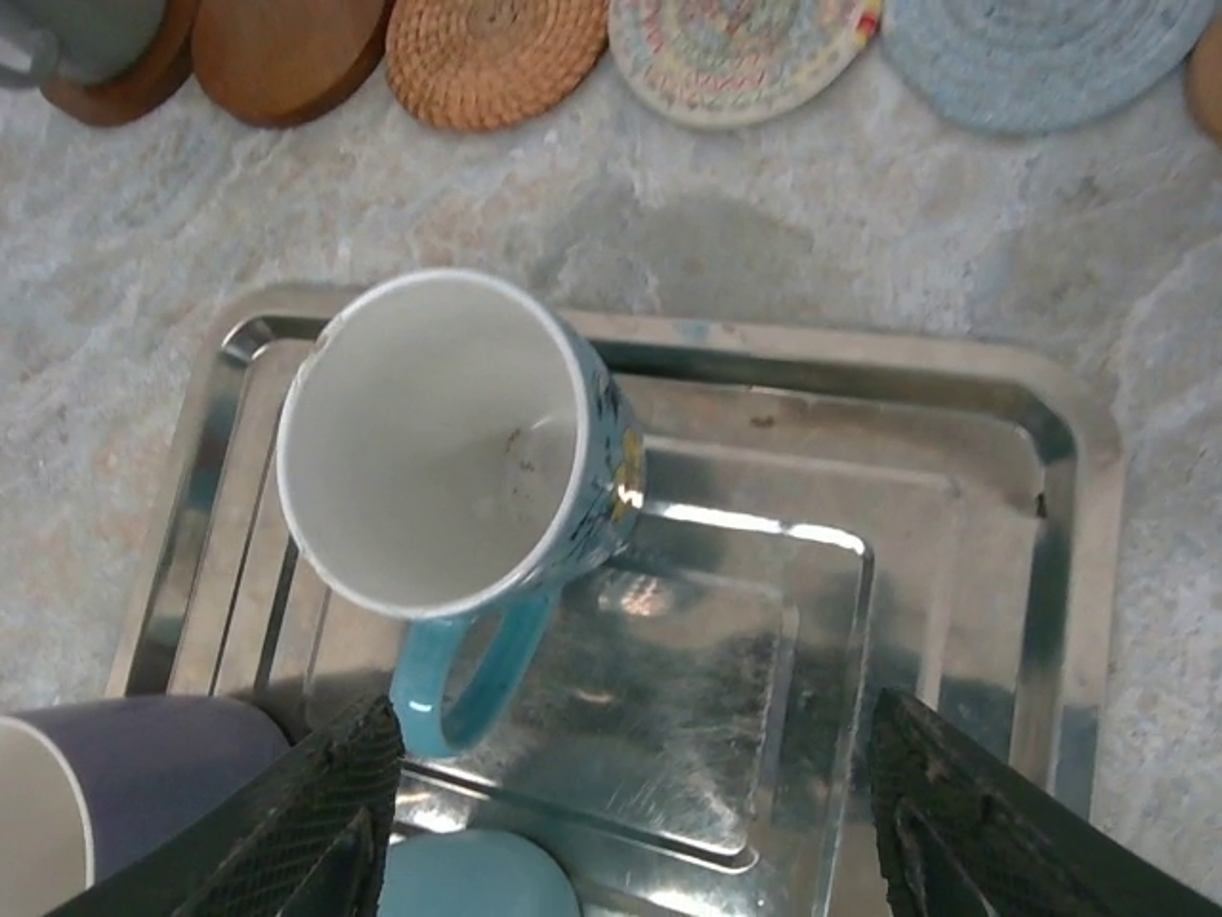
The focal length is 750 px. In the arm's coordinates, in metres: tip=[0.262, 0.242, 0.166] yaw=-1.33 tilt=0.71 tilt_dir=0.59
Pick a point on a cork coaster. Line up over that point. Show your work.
Cork coaster: at (472, 65)
Spot straight below the gripper: (769, 662)
Error right in the picture ≈ -0.113 m
Error up in the picture ≈ 0.242 m
Picture right, in the arm's axes = (cos(yaw), sin(yaw)) = (cos(-1.33), sin(-1.33)) = (0.238, -0.971)
Picture up, in the arm's axes = (-sin(yaw), cos(yaw)) = (0.971, 0.238)
Move = error right × picture right + error up × picture up = -0.113 × (0.238, -0.971) + 0.242 × (0.971, 0.238) = (0.208, 0.167) m
New position = tip + move = (0.262, 0.242) + (0.208, 0.167) = (0.470, 0.409) m
Length of the move = √(0.208² + 0.167²) = 0.267 m
Lined up before moving (within 0.02 m)? 0.267 ≥ 0.02, so no
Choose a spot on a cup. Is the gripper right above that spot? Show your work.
Cup: at (461, 453)
Spot straight below the gripper: (769, 662)
Error right in the picture ≈ -0.098 m
Error up in the picture ≈ 0.068 m
Picture right, in the arm's axes = (cos(yaw), sin(yaw)) = (cos(-1.33), sin(-1.33)) = (0.238, -0.971)
Picture up, in the arm's axes = (-sin(yaw), cos(yaw)) = (0.971, 0.238)
Move = error right × picture right + error up × picture up = -0.098 × (0.238, -0.971) + 0.068 × (0.971, 0.238) = (0.043, 0.111) m
New position = tip + move = (0.262, 0.242) + (0.043, 0.111) = (0.305, 0.353) m
Length of the move = √(0.043² + 0.111²) = 0.119 m
Lined up (within 0.02 m)? 0.119 ≥ 0.02, so no
